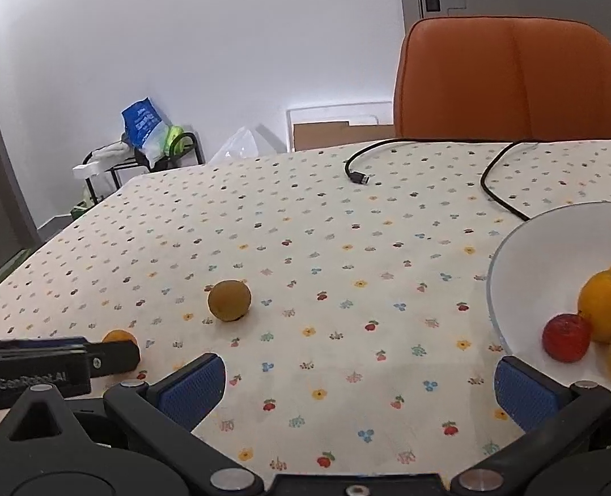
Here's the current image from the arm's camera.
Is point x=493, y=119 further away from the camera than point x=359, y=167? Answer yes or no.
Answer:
Yes.
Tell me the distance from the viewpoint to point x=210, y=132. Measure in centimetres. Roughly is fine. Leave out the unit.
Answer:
191
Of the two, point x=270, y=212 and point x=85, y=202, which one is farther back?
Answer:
point x=85, y=202
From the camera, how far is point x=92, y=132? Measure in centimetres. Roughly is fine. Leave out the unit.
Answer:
210
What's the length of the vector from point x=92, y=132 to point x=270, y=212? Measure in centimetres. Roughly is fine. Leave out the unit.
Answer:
216
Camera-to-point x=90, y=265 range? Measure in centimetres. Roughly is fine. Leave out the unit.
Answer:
38
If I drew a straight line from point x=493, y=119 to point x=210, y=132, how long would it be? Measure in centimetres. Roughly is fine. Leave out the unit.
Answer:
157
